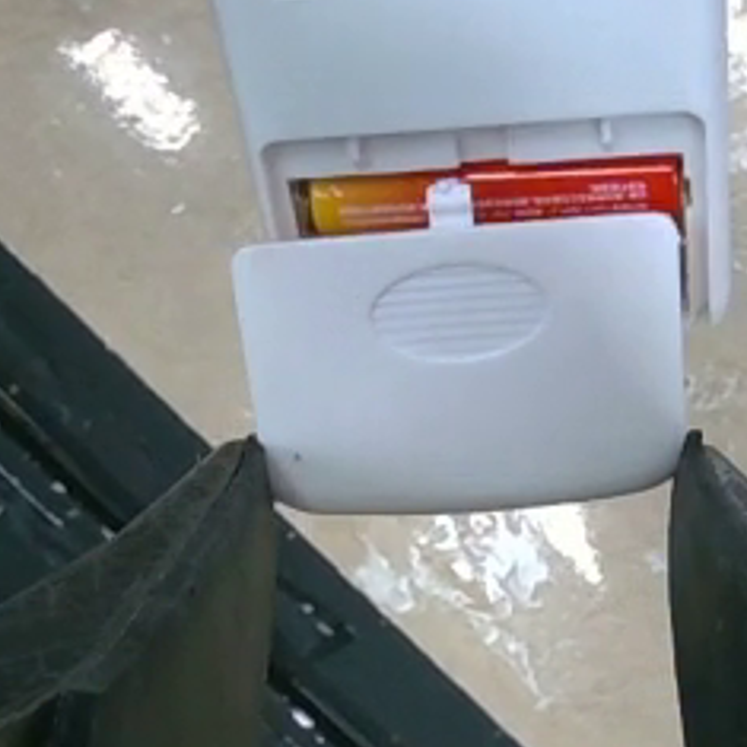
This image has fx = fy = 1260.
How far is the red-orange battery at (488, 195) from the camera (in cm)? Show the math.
Real size ≈ 4.2 cm
Edge pixels: (303, 203), (684, 188)
Size in the image = √((684 − 303)² + (203 − 188)²) = 381 px
Distance from the camera = focal length × real size / size in the image = 1260 × 4.2 / 381 = 13.9 cm
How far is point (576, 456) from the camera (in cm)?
14.1
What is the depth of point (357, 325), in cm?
13.8
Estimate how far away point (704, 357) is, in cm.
35.9
